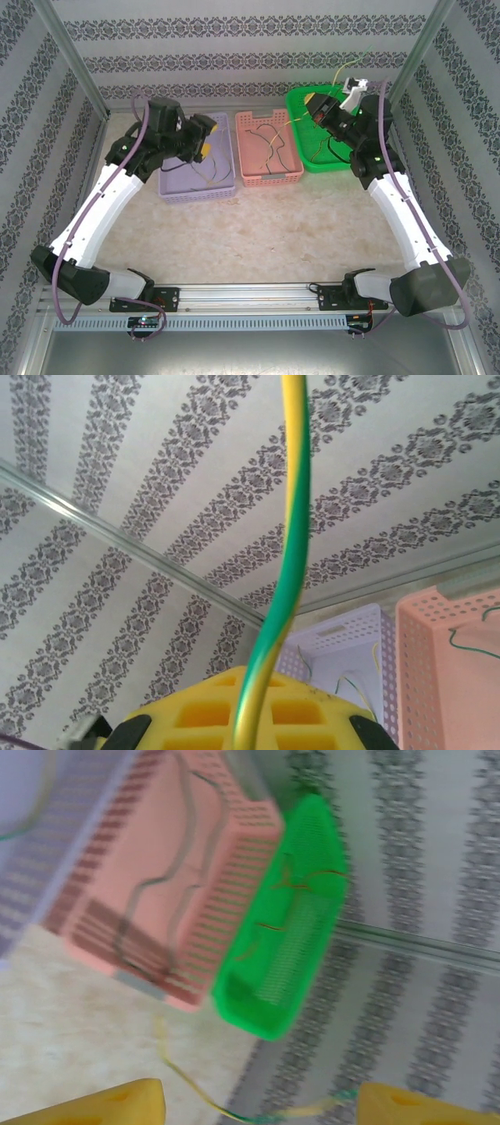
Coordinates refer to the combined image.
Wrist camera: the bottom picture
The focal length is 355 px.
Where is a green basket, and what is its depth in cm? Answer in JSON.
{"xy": [274, 993], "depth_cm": 68.8}
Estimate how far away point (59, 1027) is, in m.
0.395
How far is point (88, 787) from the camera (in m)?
0.298
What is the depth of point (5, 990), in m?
0.339
